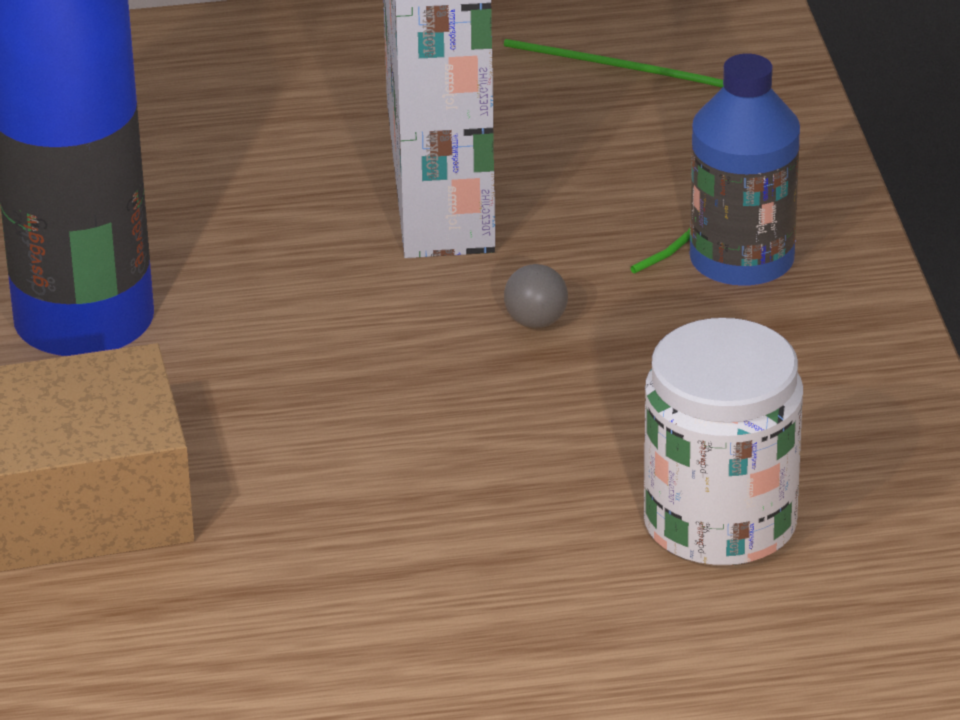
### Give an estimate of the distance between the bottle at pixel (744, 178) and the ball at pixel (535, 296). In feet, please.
0.5

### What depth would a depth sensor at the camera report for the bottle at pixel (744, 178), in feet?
7.7

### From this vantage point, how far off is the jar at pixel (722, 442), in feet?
6.9

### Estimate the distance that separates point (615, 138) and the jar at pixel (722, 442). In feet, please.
1.5

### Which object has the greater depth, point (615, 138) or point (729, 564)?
point (615, 138)

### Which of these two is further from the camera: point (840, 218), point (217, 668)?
point (840, 218)

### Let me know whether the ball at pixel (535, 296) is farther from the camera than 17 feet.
no

